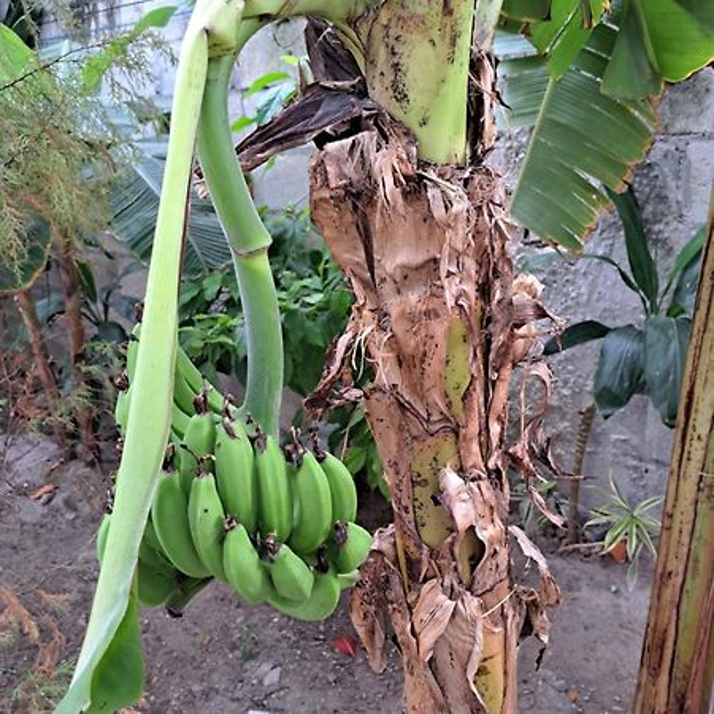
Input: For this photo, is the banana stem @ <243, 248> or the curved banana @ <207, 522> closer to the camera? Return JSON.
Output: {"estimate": "banana stem"}
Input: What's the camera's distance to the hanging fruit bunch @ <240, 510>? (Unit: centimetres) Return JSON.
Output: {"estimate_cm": 149.7}
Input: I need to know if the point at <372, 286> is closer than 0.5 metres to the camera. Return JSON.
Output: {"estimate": false}
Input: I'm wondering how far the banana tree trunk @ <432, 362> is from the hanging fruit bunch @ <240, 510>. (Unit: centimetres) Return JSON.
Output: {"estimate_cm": 41.0}
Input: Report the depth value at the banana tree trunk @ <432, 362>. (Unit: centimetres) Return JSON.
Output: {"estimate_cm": 123.4}
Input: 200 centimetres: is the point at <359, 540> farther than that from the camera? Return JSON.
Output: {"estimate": false}
